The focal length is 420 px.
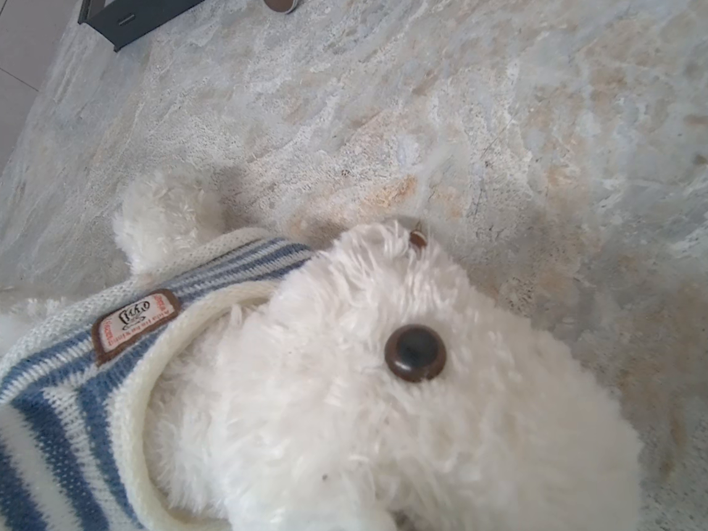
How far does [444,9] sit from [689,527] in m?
0.27

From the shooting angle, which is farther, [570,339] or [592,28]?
[592,28]

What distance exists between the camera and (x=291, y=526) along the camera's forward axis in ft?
0.29

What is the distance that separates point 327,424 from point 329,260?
0.05m

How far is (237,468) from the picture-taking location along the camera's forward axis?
106 millimetres

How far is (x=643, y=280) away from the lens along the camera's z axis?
0.547ft

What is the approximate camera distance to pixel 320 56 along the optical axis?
31.2 cm

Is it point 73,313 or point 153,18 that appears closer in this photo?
point 73,313

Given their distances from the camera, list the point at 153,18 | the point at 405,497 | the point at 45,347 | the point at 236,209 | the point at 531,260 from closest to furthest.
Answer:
the point at 405,497
the point at 45,347
the point at 531,260
the point at 236,209
the point at 153,18

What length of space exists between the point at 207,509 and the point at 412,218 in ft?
0.53

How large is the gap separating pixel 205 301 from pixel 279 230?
0.13 meters

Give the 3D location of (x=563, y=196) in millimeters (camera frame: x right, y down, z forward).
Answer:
(99, -29, 194)

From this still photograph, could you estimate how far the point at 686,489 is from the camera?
0.14 meters

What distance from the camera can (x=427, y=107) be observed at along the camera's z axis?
0.822 ft

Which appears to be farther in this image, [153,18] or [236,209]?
[153,18]

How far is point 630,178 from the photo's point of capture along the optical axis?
0.18 meters

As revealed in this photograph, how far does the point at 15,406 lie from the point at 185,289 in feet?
0.22

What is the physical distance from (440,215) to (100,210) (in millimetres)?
339

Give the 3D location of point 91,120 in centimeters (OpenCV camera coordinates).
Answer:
(-27.4, -13.9, 47.2)

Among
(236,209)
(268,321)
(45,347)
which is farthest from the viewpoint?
(236,209)

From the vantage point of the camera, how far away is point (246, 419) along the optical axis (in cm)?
11.1

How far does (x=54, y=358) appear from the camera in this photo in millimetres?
158

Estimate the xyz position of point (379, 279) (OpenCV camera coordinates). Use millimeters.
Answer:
(7, 4, 114)
